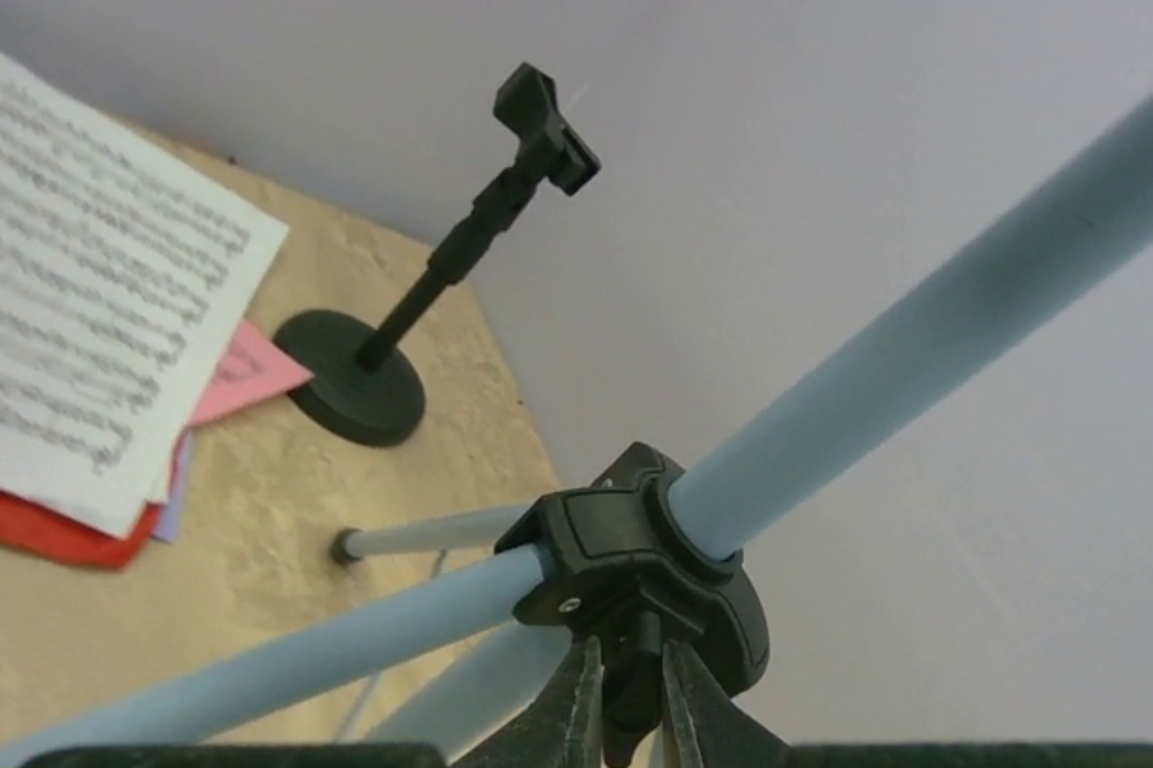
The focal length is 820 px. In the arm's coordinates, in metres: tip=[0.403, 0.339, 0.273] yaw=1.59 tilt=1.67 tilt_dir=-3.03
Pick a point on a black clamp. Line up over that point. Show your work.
Black clamp: pixel (631, 590)
Where the gripper would land: below the image
Gap right in the image ≈ -0.005 m
Gap up in the image ≈ 0.010 m
Image right, in the arm's axes = (cos(yaw), sin(yaw)) = (cos(1.59), sin(1.59)) = (-0.019, 1.000)
Image up, in the arm's axes = (-sin(yaw), cos(yaw)) = (-1.000, -0.019)
Move = gap right * image right + gap up * image up = -0.005 * (-0.019, 1.000) + 0.010 * (-1.000, -0.019) = (-0.010, -0.005) m
Target = tip + move = (0.403, 0.339) + (-0.010, -0.005) = (0.393, 0.334) m
Length of the move = sqrt((-0.010)^2 + (-0.005)^2) = 0.011 m
Lined up before moving (within 0.02 m)? 0.011 < 0.02, so yes
